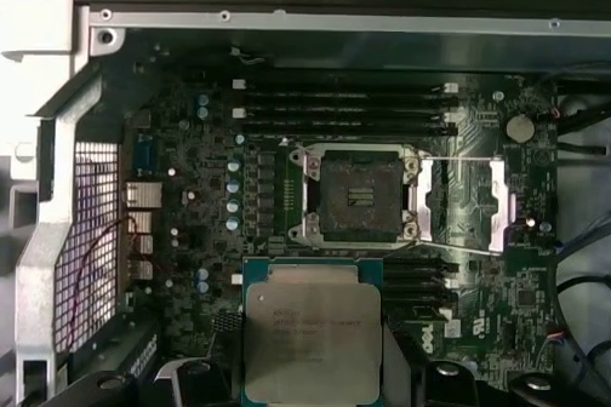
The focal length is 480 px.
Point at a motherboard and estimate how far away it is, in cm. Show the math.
Pixel: (420, 171)
Opposite edges: (134, 218), (555, 233)
Size in pixels = √((555 − 134)² + (233 − 218)²) = 421 px
Real size ≈ 29.8 cm
Distance from the camera = focal length × real size / size in pixels = 480 × 29.8 / 421 = 34.0 cm
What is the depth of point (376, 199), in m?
0.345
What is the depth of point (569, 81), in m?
0.363
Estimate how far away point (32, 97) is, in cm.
20.2
